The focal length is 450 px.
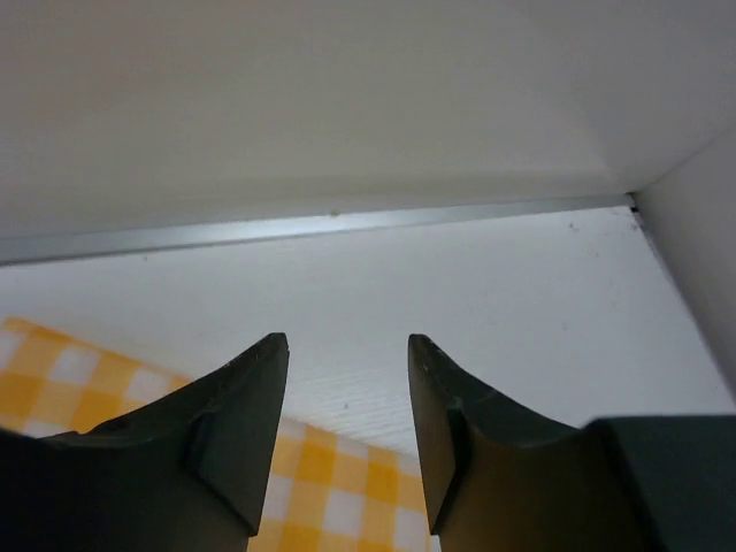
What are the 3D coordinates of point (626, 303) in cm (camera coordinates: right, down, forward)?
(29.2, 2.4, 51.2)

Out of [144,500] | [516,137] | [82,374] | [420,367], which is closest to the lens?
[144,500]

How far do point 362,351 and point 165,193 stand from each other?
203 millimetres

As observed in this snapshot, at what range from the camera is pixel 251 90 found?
0.883 feet

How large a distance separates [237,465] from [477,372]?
35.3 centimetres

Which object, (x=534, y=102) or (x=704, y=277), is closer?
(x=534, y=102)

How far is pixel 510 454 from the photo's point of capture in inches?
1.97

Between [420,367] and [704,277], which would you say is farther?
[704,277]

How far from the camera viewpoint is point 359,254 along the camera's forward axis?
1.413 feet

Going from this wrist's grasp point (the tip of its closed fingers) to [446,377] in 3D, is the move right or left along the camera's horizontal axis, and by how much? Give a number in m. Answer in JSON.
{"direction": "right", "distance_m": 0.022}

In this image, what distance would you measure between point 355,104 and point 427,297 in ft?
0.644

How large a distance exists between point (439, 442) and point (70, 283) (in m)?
0.360

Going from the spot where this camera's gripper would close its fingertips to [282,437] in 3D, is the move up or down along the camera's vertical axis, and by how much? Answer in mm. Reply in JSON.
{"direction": "down", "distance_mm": 101}

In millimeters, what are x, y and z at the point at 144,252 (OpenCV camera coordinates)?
(-191, -25, 377)

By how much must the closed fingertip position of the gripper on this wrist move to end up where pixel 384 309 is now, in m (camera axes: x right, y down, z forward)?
(0.018, 0.009, 0.262)

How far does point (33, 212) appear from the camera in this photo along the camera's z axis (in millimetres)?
323

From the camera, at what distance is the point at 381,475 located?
13.72 inches

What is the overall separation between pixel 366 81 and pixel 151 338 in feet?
0.813

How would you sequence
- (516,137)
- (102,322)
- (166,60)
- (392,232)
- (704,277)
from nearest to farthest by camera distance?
1. (166,60)
2. (102,322)
3. (516,137)
4. (392,232)
5. (704,277)

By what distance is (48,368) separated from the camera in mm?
315

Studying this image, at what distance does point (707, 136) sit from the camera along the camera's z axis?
19.47 inches

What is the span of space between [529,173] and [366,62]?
260 millimetres

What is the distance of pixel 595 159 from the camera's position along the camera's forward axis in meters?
0.476

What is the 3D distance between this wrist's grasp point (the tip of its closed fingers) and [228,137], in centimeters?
21.2

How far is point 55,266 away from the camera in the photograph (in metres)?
0.353

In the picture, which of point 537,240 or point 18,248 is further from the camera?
point 537,240

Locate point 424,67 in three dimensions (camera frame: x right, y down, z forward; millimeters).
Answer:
(35, -138, 287)
